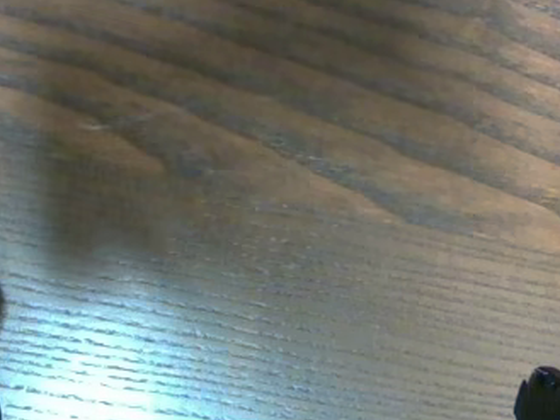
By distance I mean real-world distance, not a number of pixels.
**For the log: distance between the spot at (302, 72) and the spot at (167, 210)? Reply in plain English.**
Straight-line distance, the spot at (302, 72) to the spot at (167, 210): 6.0 cm.

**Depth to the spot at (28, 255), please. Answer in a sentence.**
The z-distance from the camera to the spot at (28, 255) is 16.2 cm.

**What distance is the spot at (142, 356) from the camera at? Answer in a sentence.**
The spot at (142, 356) lies at roughly 17.0 cm from the camera.

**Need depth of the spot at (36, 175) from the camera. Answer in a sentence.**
The picture puts the spot at (36, 175) at a depth of 16.1 cm.

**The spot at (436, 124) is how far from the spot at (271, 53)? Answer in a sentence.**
In the real scene, the spot at (271, 53) and the spot at (436, 124) are separated by 5.9 cm, point to point.

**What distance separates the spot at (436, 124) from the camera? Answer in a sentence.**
Along the camera's viewing axis, the spot at (436, 124) is 18.2 cm out.

